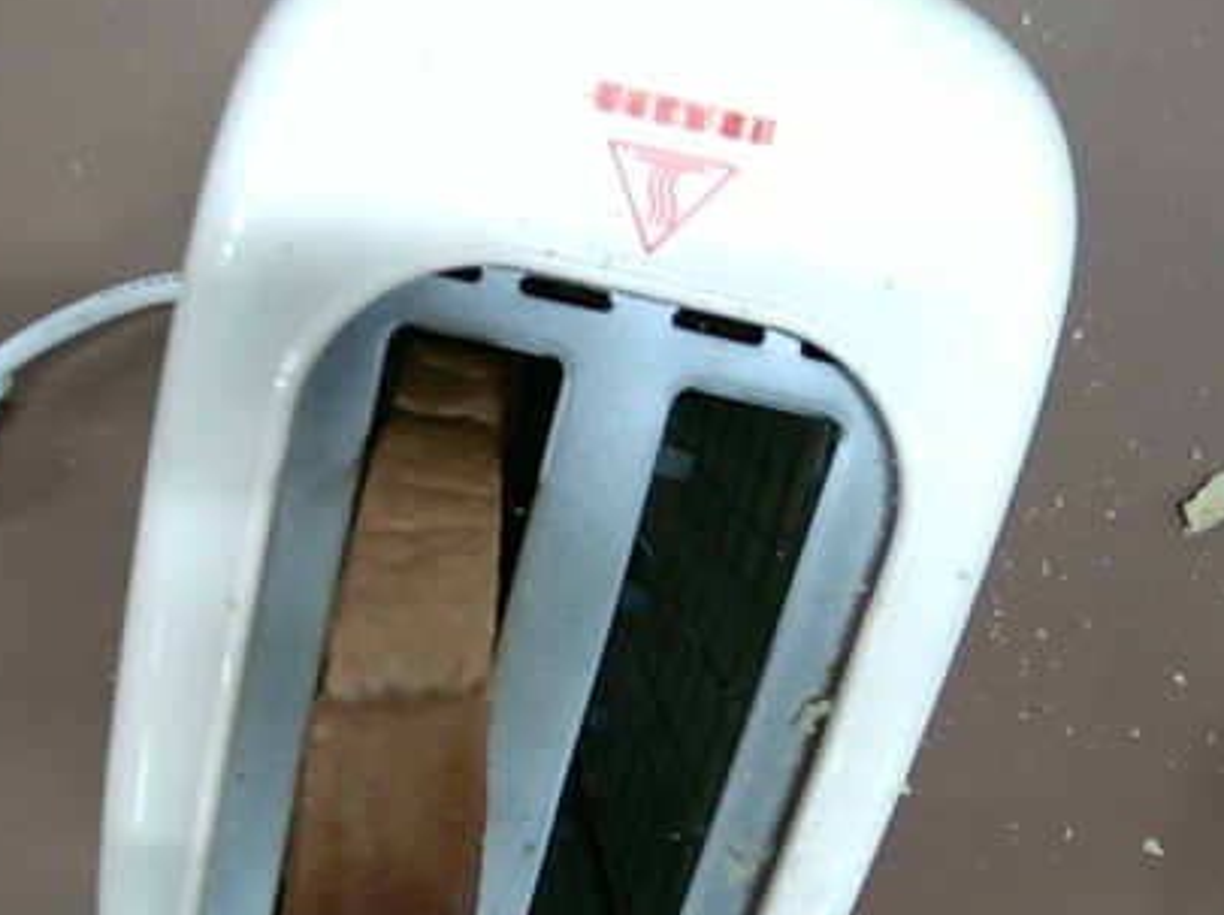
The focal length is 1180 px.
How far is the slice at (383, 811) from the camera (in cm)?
12.4
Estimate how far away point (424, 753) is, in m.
0.128
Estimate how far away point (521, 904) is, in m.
0.194
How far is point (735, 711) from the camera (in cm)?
18.6
